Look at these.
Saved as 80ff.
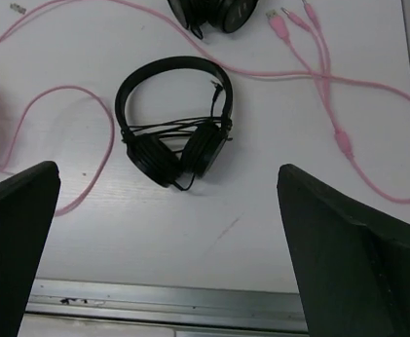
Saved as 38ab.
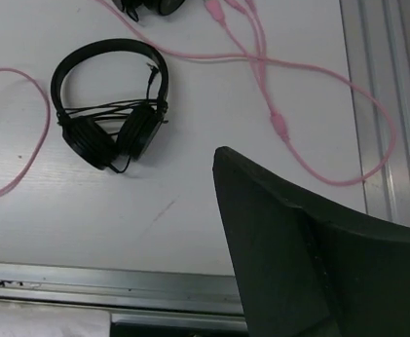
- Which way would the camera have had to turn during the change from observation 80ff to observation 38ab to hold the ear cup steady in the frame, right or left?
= left
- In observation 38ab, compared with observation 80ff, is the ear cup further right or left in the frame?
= left
